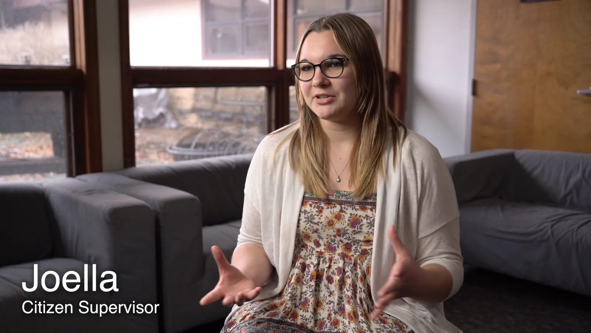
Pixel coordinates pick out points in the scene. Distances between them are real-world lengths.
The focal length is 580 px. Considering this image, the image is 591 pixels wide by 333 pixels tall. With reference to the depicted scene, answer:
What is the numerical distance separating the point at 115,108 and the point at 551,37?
2919 millimetres

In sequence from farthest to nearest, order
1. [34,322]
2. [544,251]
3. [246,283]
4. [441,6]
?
1. [441,6]
2. [544,251]
3. [34,322]
4. [246,283]

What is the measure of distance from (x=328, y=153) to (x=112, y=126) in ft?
6.73

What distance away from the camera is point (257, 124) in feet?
13.2

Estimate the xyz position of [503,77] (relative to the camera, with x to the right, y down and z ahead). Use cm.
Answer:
(154, -66, 425)

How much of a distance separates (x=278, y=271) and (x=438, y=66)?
3615mm

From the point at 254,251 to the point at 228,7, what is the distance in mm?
2657

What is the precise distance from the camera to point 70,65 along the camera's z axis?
10.1 ft

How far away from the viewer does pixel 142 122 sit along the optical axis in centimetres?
341

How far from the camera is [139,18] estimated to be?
10.9 feet

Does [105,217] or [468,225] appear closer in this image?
[105,217]

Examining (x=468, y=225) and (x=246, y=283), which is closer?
(x=246, y=283)

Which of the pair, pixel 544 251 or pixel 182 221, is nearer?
pixel 182 221

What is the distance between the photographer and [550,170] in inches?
147

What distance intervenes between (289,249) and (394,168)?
320mm

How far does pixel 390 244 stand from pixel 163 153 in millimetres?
2444

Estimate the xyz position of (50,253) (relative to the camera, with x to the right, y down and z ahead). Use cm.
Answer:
(-117, 41, 274)

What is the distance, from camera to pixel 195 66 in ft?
11.9

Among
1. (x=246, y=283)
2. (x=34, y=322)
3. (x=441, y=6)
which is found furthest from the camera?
(x=441, y=6)

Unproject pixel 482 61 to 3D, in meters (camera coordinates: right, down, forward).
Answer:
(1.42, -0.80, 4.38)

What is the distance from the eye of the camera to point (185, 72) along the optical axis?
3535 mm

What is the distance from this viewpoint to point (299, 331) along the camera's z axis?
1296 millimetres

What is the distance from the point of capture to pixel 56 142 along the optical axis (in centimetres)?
306
